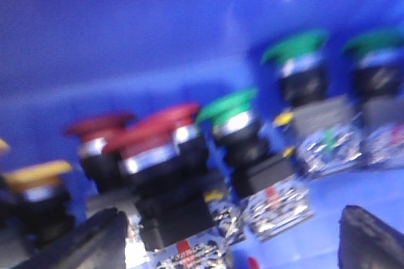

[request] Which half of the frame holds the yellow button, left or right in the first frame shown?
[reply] left
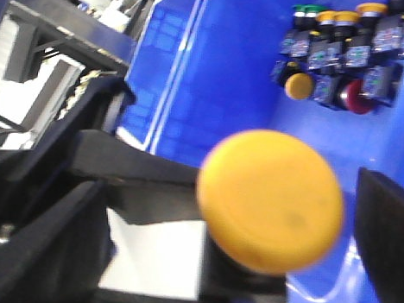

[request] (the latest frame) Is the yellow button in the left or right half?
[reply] right
